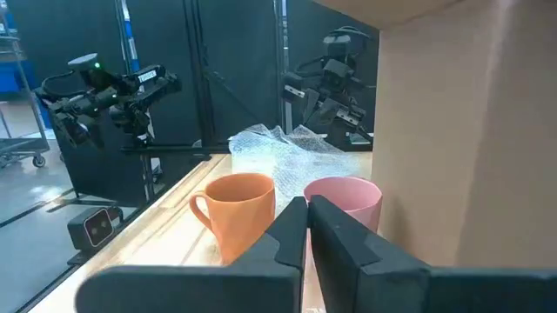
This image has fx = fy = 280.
Input: how far away is the surface at (535,48) from the camera in this shot
(in millimetres)
Output: 164 mm.
Input: Guess how far the surface at (474,216) is from the lens. (in millimetres)
Output: 202 mm.
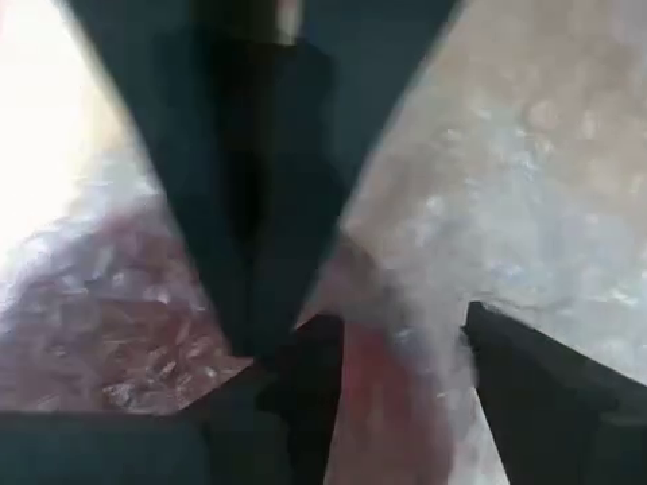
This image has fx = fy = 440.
Input: how far away is the surface at (574,384) from the camera in this shot
(in millimetres)
Output: 62 mm.
Input: Guess how far the surface at (324,419) is from the lens. (in millimetres)
Output: 79 mm.
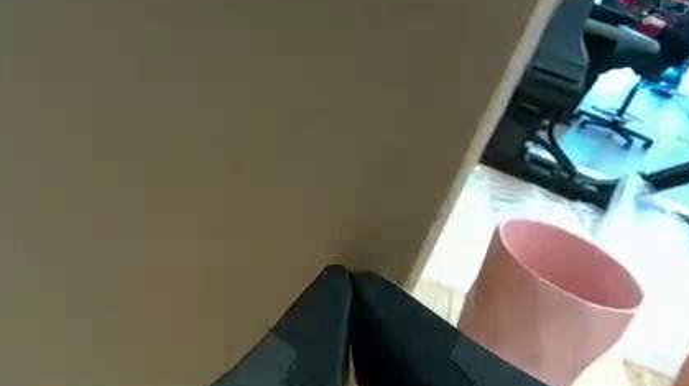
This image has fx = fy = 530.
Input: how far away is the surface at (581,209) from the camera in this shot
(in millimetres)
Output: 664 mm.
Input: Guess how far the surface at (300,53) is from the lens. (in millimetres)
Output: 104 mm.
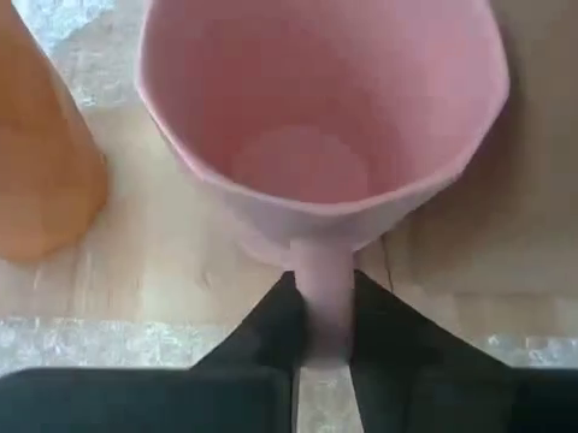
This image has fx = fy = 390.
Input: how far away is the surface at (125,326) from the camera in this shot
(in millimetres)
Output: 163 mm.
Input: Guess how far the surface at (230,257) is from the lens. (in millimetres)
Output: 175 mm.
